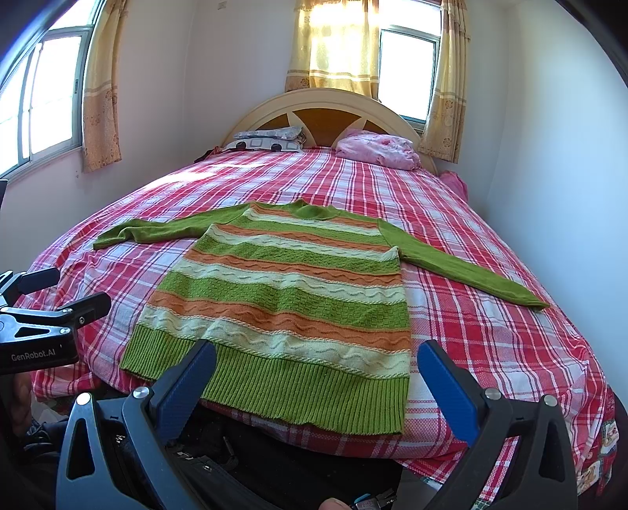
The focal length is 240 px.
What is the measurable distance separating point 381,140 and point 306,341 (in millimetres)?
1613

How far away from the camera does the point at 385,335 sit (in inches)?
12.30

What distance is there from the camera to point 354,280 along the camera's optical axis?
39.7cm

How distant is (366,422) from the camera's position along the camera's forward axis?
0.702 ft

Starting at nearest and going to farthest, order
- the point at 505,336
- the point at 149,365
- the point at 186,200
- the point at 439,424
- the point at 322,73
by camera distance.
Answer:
the point at 439,424 < the point at 149,365 < the point at 505,336 < the point at 186,200 < the point at 322,73

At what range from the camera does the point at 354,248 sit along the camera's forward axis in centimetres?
49.3

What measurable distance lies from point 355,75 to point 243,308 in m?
2.061

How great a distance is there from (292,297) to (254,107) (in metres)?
2.106

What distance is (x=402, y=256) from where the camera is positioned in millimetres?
471

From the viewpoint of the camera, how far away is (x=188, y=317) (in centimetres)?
31.2

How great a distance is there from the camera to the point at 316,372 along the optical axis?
0.262 metres

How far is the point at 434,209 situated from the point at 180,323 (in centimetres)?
84.7

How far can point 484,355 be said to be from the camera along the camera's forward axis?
0.287 metres

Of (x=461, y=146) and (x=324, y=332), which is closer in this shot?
(x=324, y=332)

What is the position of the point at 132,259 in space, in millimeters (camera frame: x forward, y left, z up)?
(410, 394, 25)

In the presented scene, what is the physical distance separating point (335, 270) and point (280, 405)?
244 mm

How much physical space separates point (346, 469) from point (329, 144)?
206.0 centimetres

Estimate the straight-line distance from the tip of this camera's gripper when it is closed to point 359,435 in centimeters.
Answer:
16.1

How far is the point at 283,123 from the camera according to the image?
1.758 metres

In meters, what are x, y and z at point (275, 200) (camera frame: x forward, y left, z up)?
(0.706, 0.122, 0.213)

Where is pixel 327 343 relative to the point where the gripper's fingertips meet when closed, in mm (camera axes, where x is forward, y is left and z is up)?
(161, -13, -54)

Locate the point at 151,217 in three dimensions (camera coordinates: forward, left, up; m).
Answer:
(0.592, 0.493, 0.159)

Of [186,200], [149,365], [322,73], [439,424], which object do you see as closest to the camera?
[439,424]

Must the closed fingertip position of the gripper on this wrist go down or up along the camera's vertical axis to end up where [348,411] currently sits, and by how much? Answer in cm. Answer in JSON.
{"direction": "down", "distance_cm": 11.4}

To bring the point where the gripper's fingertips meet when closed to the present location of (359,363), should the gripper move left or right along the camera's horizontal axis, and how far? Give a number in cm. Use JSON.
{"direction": "right", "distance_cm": 5.1}

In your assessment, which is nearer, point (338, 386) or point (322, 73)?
point (338, 386)
